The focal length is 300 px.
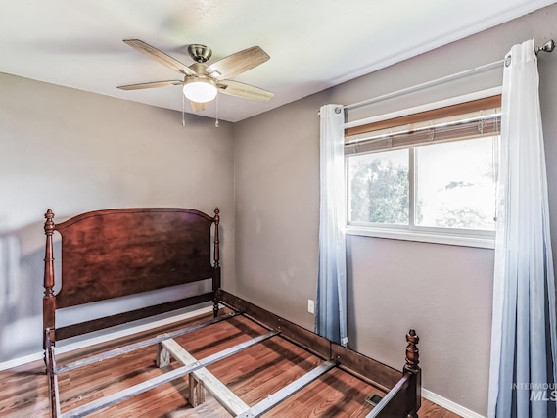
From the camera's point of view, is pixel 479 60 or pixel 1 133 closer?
pixel 479 60

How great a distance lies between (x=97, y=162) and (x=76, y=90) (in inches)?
25.3

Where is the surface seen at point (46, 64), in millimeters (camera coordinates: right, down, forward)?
(-1683, -1050, 2079)

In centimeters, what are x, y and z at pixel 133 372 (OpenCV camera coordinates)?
(-112, 126, 224)

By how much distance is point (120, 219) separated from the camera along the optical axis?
2650 mm

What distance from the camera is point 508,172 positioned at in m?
1.59

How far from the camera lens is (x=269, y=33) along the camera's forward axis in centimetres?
176

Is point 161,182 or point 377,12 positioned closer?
point 377,12

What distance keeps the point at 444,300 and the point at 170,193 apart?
8.65ft

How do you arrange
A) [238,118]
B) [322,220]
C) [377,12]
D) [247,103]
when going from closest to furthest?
[377,12], [322,220], [247,103], [238,118]

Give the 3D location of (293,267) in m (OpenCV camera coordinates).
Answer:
(0.14, 0.59, 2.96)

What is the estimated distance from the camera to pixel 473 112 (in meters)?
1.81

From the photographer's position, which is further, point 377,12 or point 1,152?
point 1,152

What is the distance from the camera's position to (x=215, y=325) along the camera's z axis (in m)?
3.07

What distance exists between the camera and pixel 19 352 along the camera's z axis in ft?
7.65

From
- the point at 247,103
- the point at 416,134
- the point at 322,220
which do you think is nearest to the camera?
the point at 416,134

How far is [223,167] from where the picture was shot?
358 cm

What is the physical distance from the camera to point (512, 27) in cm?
166

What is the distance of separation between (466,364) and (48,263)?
299 cm

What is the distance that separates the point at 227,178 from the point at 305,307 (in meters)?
1.78

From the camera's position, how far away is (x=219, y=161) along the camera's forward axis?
354 cm

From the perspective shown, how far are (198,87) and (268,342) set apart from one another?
2.23 metres

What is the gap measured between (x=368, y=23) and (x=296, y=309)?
2424 mm
